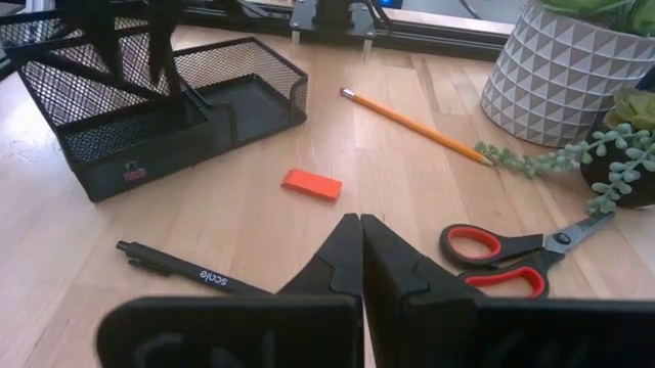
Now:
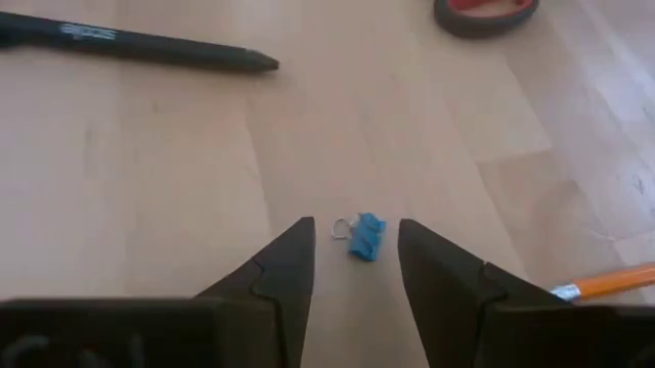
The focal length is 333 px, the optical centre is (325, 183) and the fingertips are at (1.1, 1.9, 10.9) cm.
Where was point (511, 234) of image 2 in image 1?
out of view
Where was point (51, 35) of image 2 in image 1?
[193, 277]
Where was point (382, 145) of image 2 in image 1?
out of view
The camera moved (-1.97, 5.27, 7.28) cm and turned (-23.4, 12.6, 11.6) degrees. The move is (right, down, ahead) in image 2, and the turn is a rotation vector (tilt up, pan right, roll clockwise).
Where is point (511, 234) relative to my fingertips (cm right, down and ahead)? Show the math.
In image 1: out of view, so can't triangulate
Depth by eye ≈ 13.6 cm
Right of the camera = (x − centre x) × depth ÷ focal length = (511 − 325) × 13.6 ÷ 333 = 7.6 cm
Down from the camera = (y − centre y) × depth ÷ focal length = (234 − 183) × 13.6 ÷ 333 = 2.1 cm
From the fingertips = (right, down, depth) − fingertips = (7.6, 2.1, 13.6) − (1.1, 1.9, 10.9) = (6.5, 0.2, 2.7) cm
Between the fingers? no
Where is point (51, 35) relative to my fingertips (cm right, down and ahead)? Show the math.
In image 1: (193, 277)
Lens distortion: small
Corrected for the turn = (193, 277) rotated by (23.4, -12.6, -11.6) degrees = (118, 175)
Parallax in y = 175 − 35 = 140 px
Pixels from centre = 175 − 183 = -8 px
Depth = (focal length × move down − pixels from centre × move ahead) ÷ parallax = (333 × 5.27 − (-8) × 7.28) ÷ 140 = (1754.91 − (-58.24)) ÷ 140 = 1813.15 ÷ 140 = 13.0 cm
Right of the camera = (x − centre x) × depth ÷ focal length = (51 − 325) × 13.0 ÷ 333 = -10.7 cm
Down from the camera = (y − centre y) × depth ÷ focal length = (35 − 183) × 13.0 ÷ 333 = -5.8 cm
From the fingertips = (right, down, depth) − fingertips = (-10.7, -5.8, 13.0) − (1.1, 1.9, 10.9) = (-11.8, -7.7, 2.1) cm
Between the fingers? no
